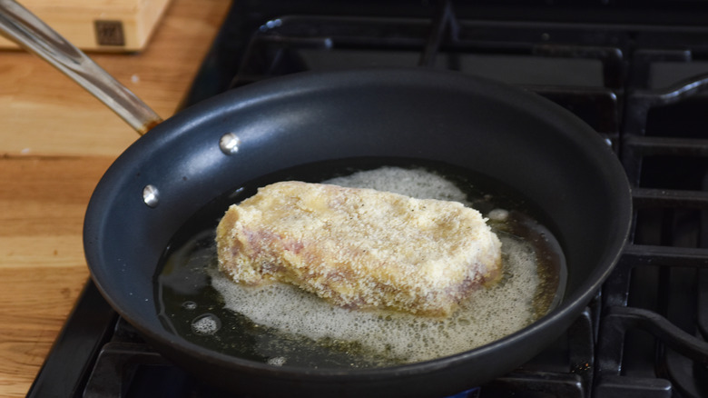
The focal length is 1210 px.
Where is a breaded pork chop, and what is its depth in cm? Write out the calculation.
Pixel: (360, 247)
Edges: (219, 231), (499, 263)
Size in pixels = sqrt((499 - 219)^2 + (263 - 231)^2) = 282 px
Actual size: about 14.5 cm
Depth = focal length * actual size / size in pixels = 1210 * 14.5 / 282 = 62.2 cm
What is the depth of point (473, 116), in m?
0.71
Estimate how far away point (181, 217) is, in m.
0.69
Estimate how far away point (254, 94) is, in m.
0.72
